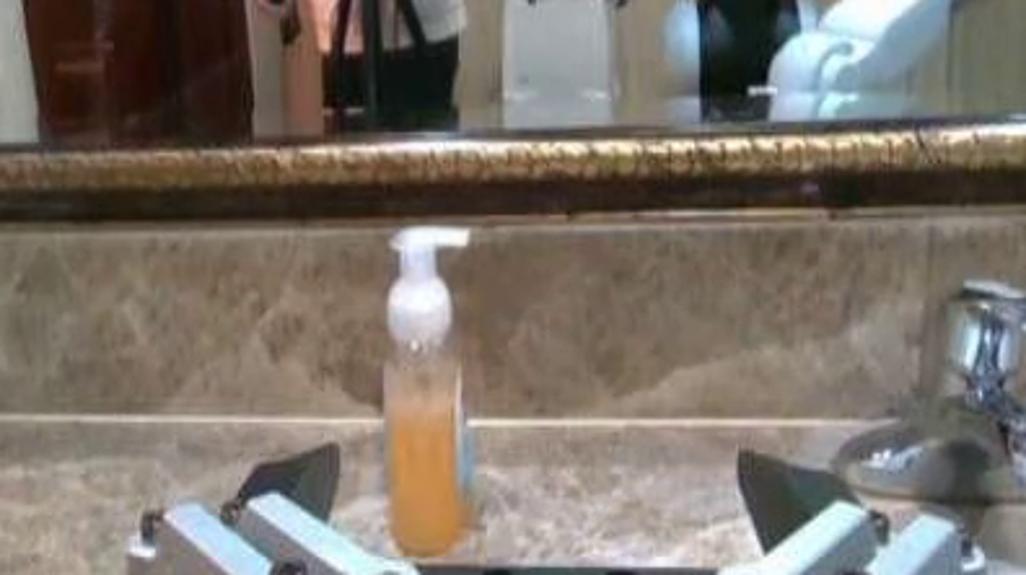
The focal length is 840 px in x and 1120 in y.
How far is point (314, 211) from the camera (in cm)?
62.3
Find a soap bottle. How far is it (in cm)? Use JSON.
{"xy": [421, 376], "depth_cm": 51.7}
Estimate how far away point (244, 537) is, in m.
0.147
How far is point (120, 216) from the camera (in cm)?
63.9
